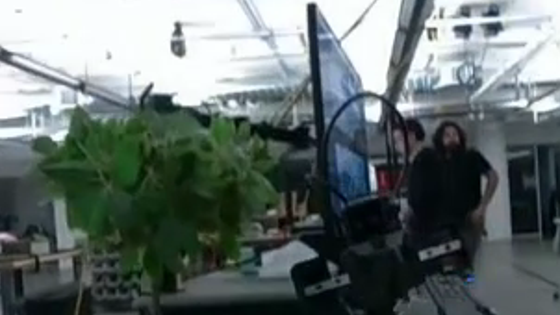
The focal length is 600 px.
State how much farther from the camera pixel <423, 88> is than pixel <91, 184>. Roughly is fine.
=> Looks like 4.0 m.
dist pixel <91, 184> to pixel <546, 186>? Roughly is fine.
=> Straight line: 4.3 m.
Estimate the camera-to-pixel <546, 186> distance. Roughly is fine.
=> Close to 4.4 m.
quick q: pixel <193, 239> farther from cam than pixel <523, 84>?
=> No
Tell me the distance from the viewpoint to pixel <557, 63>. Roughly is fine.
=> Roughly 4.6 m from the viewpoint.
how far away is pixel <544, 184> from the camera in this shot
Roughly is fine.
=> Roughly 4.4 m.
